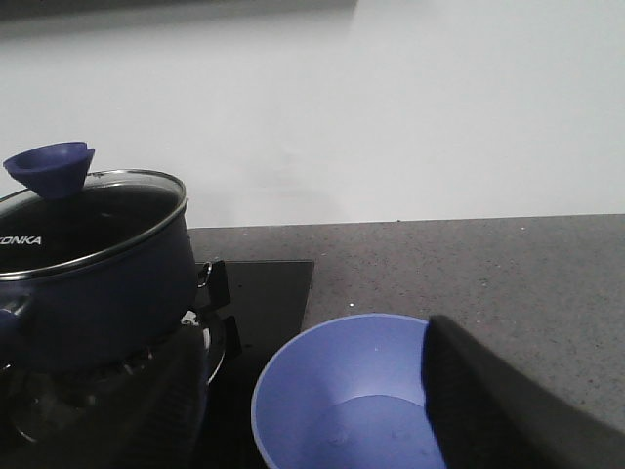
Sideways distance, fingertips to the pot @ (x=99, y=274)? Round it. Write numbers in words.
Left fourteen centimetres
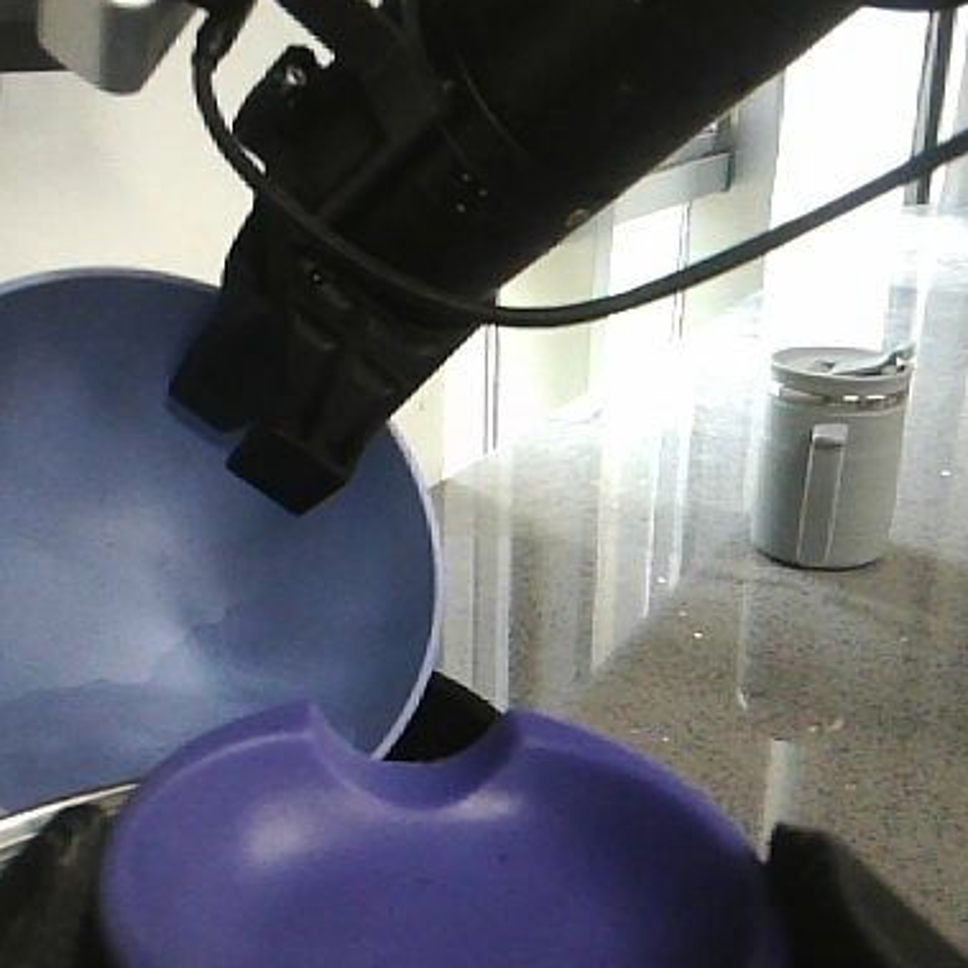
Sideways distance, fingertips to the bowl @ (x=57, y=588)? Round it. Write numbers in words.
Left ten centimetres
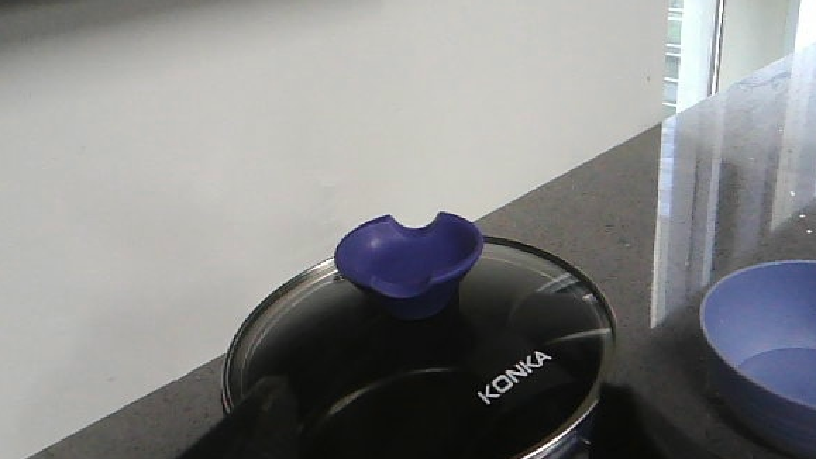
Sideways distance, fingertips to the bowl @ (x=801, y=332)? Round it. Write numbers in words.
Right twenty-four centimetres
